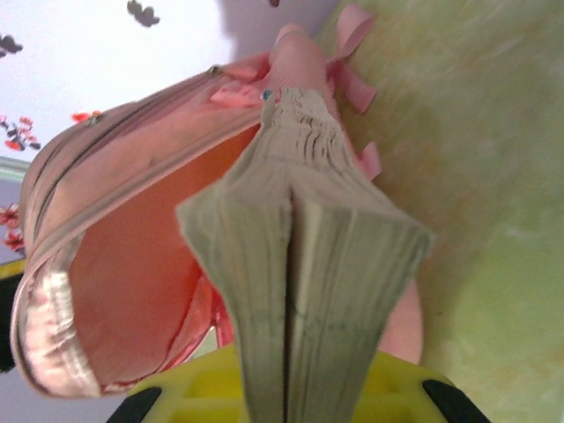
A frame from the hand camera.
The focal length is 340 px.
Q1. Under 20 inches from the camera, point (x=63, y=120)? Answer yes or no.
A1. no

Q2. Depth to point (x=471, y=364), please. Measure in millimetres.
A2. 215 millimetres

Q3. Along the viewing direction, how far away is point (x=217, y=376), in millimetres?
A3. 71 millimetres

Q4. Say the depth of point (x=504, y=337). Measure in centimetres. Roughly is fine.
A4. 20 centimetres

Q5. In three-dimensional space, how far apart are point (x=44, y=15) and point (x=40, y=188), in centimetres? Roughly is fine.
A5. 39 centimetres

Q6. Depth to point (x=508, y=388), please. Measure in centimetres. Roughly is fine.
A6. 19 centimetres

